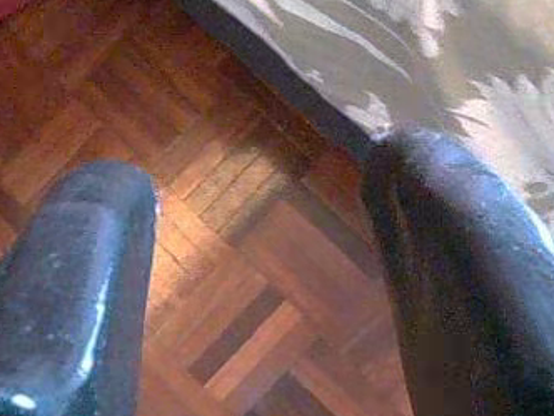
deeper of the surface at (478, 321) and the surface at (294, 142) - the surface at (294, 142)
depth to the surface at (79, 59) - 755 mm
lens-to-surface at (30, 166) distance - 739 mm
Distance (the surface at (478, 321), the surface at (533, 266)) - 7 mm
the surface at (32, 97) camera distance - 753 mm
